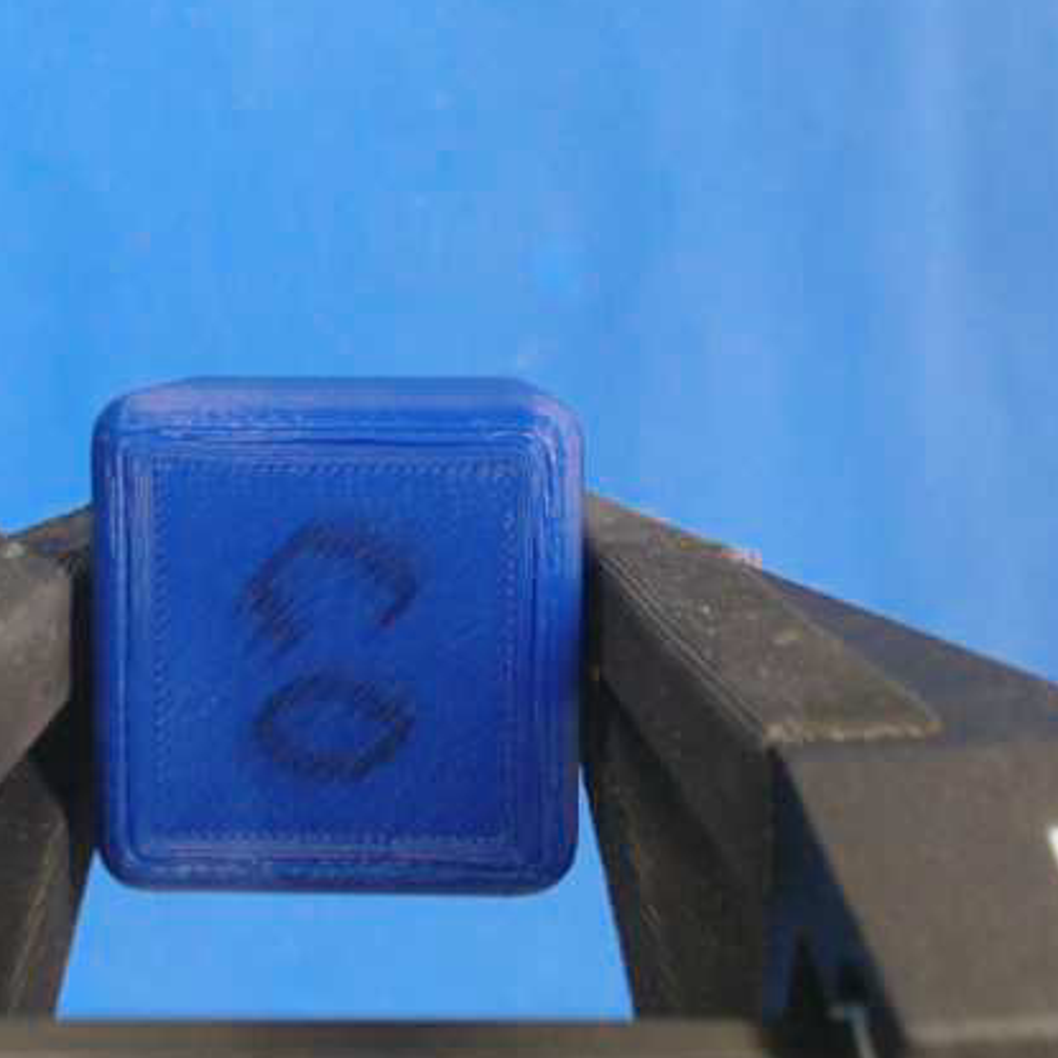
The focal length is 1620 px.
How much jaw opening does the blue block @ <337, 633> require? -> 3.8 centimeters
For this image, determine the depth of the blue block @ <337, 633>. -> 12.8 centimeters
